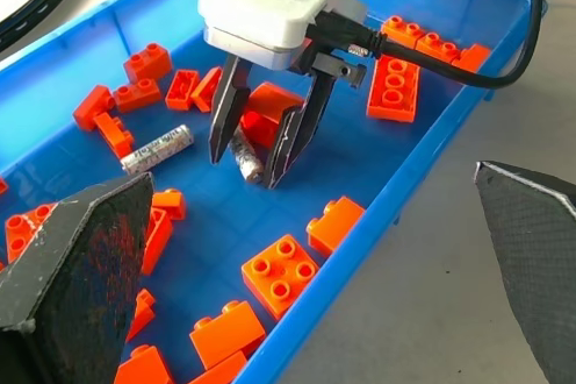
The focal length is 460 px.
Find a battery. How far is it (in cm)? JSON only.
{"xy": [177, 139], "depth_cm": 27.5}
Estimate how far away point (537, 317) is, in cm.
7.8
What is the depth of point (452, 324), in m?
0.216
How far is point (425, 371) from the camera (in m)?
0.205
